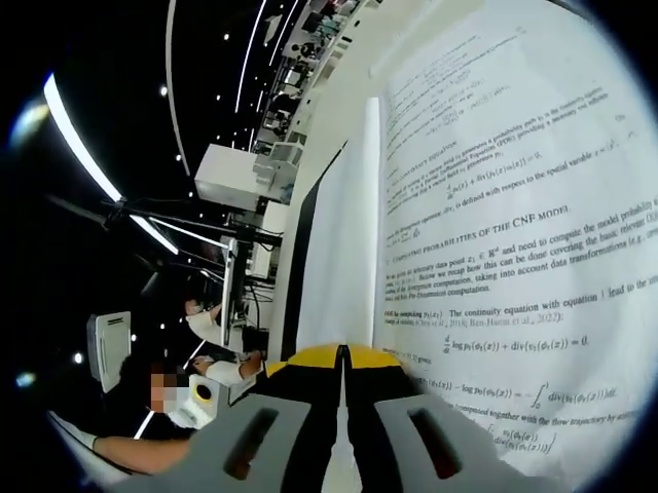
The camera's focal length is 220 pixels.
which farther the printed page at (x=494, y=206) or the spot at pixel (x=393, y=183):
spot at pixel (x=393, y=183)
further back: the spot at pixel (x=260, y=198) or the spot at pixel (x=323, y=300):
spot at pixel (x=260, y=198)
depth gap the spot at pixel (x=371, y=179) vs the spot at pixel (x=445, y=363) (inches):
3.4
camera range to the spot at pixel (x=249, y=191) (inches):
155.8
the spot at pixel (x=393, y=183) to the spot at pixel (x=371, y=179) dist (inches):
1.2
